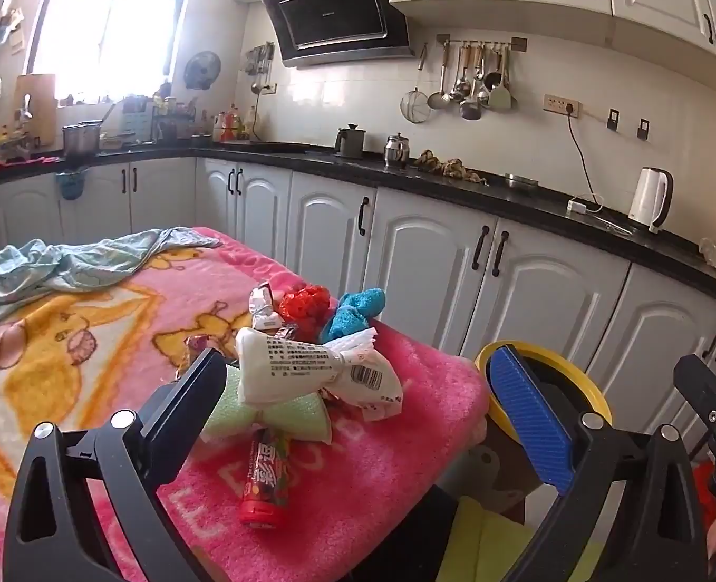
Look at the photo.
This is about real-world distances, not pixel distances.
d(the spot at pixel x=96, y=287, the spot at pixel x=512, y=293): 96.7 cm.
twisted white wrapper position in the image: x=318, y=367
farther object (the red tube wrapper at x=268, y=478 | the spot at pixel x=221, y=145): The spot at pixel x=221, y=145.
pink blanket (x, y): x=91, y=351
